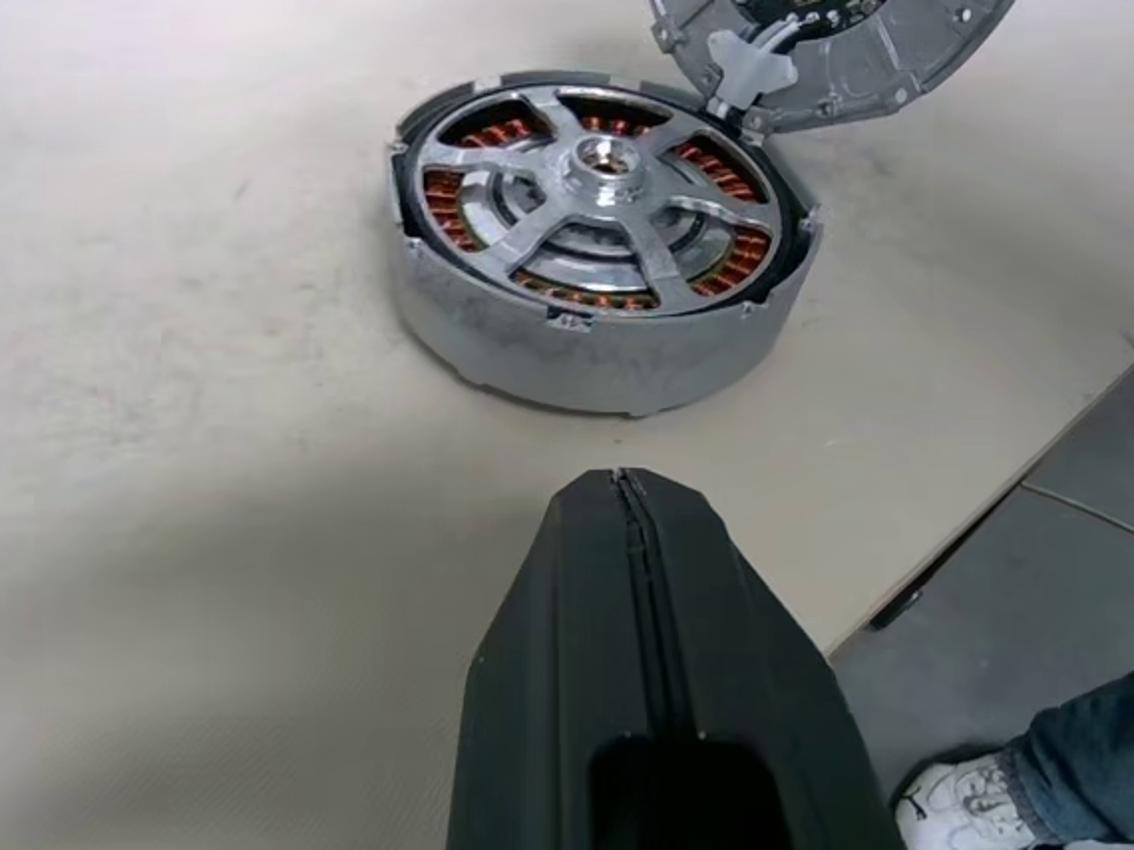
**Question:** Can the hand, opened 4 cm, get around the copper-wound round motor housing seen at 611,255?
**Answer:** No.

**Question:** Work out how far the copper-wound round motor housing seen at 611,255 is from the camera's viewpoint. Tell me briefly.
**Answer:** Around 15.9 cm.

